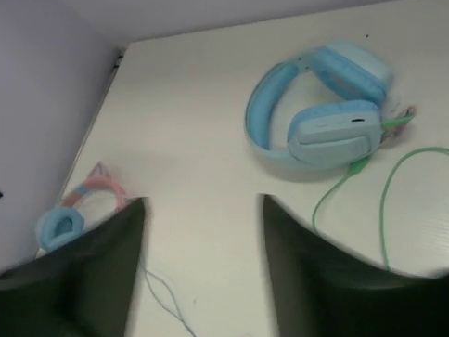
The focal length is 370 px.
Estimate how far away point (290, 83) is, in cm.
59.4
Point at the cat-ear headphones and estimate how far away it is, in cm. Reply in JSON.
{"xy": [330, 135], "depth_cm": 42.4}
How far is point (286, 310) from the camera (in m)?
0.088
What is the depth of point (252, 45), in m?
0.679
